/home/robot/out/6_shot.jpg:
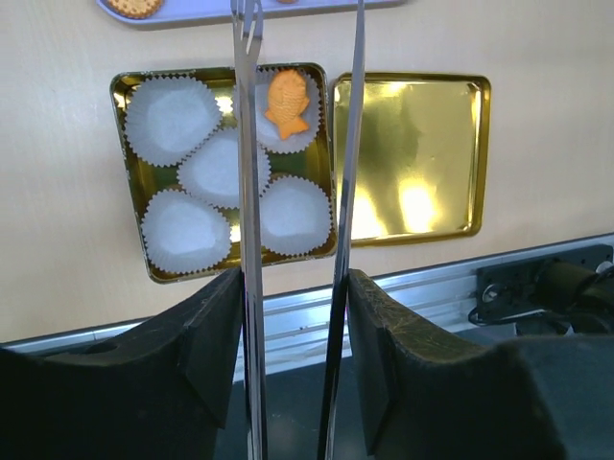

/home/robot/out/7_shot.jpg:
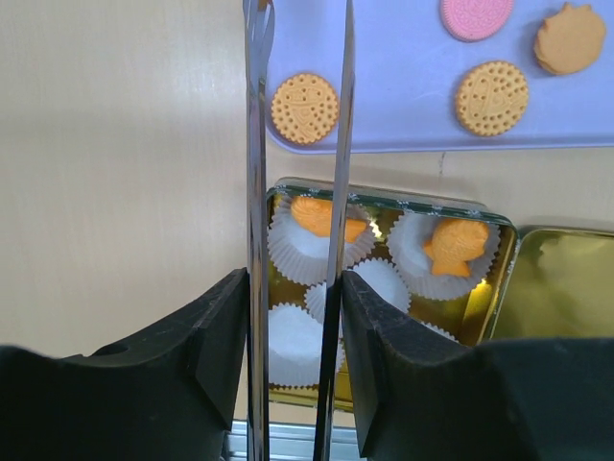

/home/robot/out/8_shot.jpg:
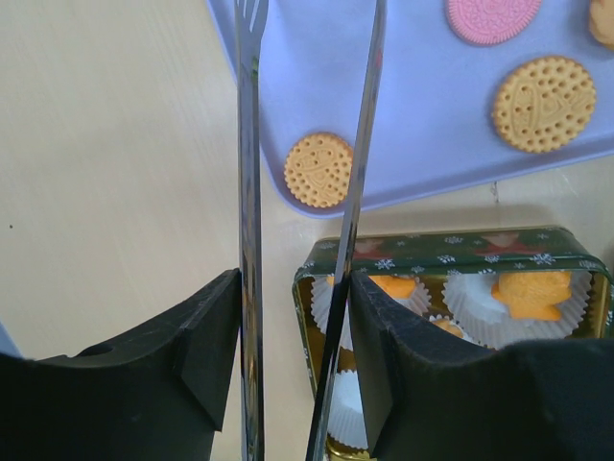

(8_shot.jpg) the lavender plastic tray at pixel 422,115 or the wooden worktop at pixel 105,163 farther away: The wooden worktop.
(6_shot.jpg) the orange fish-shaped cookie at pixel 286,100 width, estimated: 4 centimetres.
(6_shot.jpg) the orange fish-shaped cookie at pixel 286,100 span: 6 centimetres.
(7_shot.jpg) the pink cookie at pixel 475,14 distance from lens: 24 centimetres.
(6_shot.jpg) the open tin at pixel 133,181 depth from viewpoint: 31 centimetres.
